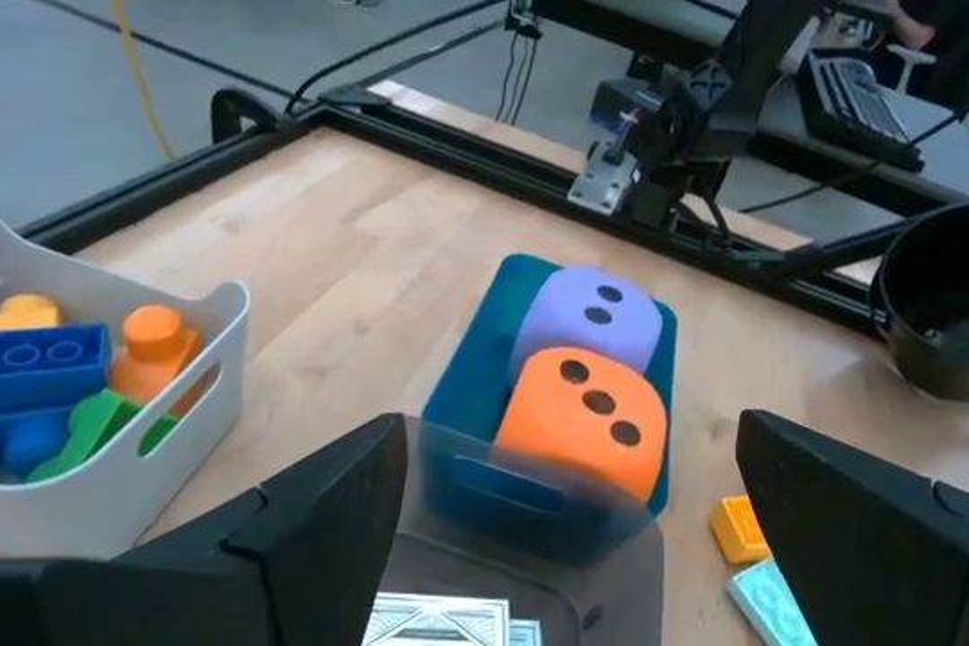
If the gripper ignored the item closer to the image's bottom edge, which of the purple die located at (594, 314) or the orange die located at (584, 422) would it pick? the purple die
From the wrist camera's view, if the gripper slides left, is it moving away from or toward the studded blue plastic brick located at (20, 368)? toward
In a 180-degree rotated copy of this photo, is the gripper to the left of the studded blue plastic brick located at (20, 368)? yes
